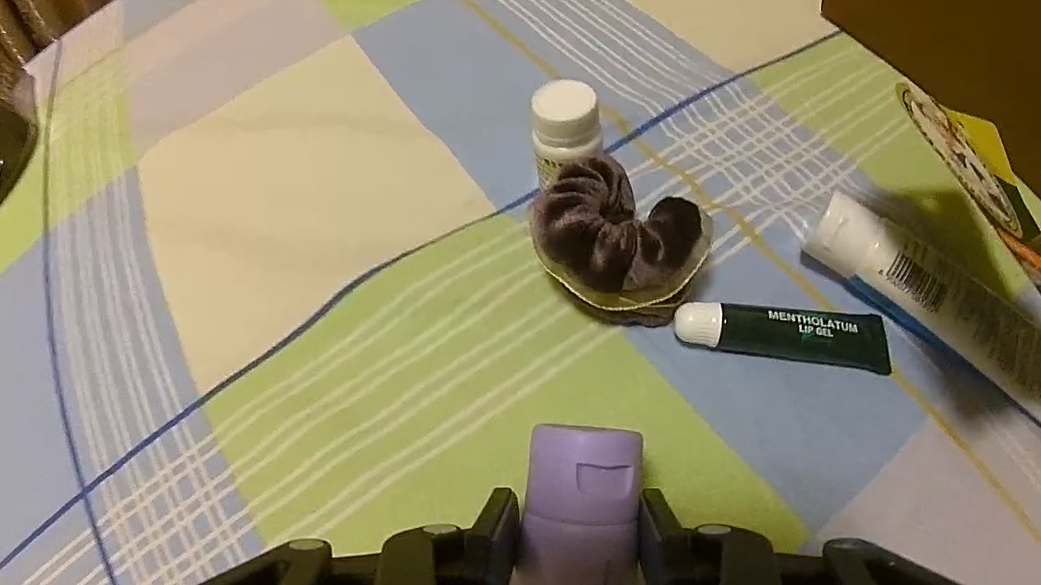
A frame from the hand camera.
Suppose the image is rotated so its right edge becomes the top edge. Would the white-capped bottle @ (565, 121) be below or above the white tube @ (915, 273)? Below.
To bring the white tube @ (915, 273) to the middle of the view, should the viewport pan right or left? Right.
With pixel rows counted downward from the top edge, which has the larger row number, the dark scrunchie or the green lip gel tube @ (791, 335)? The green lip gel tube.
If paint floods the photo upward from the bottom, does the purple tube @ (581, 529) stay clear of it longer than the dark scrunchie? No.
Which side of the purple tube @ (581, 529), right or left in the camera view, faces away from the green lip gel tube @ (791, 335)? Left.
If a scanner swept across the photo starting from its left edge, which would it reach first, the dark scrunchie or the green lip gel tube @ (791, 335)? The dark scrunchie.
